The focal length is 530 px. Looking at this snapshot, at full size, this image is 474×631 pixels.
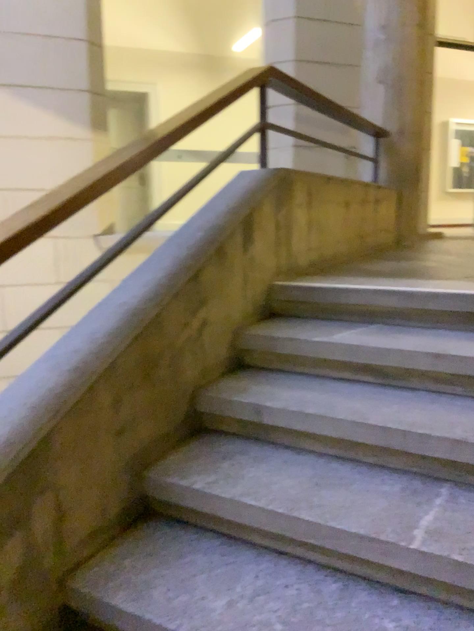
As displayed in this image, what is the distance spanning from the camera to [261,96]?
8.10ft

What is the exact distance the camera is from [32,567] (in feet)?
4.23

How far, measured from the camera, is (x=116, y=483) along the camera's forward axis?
1541 mm

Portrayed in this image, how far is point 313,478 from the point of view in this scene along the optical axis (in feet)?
5.04

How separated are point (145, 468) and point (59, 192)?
0.86 metres

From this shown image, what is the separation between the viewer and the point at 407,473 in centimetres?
156

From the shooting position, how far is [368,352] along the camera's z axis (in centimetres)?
189

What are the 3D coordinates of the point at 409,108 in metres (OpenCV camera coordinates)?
(1.53, -1.76, 4.66)

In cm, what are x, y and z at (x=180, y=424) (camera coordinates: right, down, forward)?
(-19, 40, 183)

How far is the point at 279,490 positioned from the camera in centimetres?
148

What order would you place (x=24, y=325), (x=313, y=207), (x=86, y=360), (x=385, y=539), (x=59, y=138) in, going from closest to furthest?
(x=385, y=539) < (x=24, y=325) < (x=86, y=360) < (x=313, y=207) < (x=59, y=138)

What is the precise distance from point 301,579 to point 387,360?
0.81 meters

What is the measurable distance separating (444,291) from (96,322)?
1.33 meters

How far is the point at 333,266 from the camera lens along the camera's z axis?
3086 mm

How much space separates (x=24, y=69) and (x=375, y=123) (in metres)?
2.86

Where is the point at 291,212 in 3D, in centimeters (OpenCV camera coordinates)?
(27, -47, 255)

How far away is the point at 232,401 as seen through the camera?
1832 mm

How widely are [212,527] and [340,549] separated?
15.7 inches

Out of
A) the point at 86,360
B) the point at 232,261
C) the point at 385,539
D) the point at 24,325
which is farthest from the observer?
the point at 232,261

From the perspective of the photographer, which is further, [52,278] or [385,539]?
[52,278]

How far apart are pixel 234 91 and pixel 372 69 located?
104 inches

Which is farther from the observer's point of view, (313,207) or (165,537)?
(313,207)
